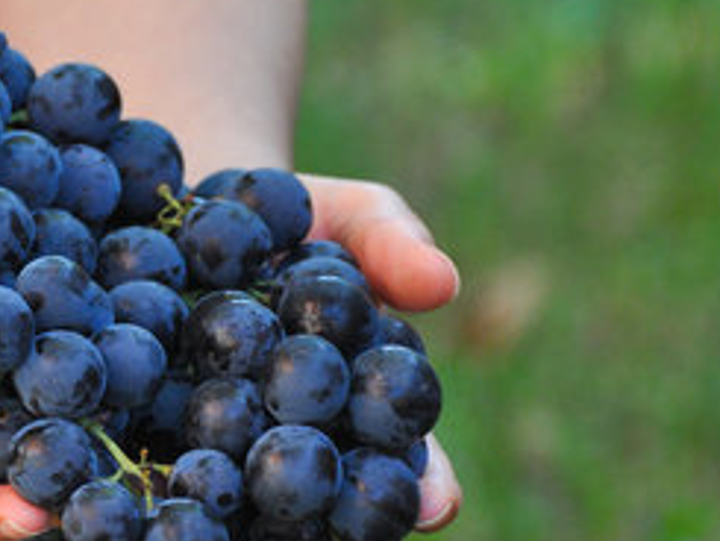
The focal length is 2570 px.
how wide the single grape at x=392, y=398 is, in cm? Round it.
2
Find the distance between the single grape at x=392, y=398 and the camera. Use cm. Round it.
50
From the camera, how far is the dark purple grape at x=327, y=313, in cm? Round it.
51
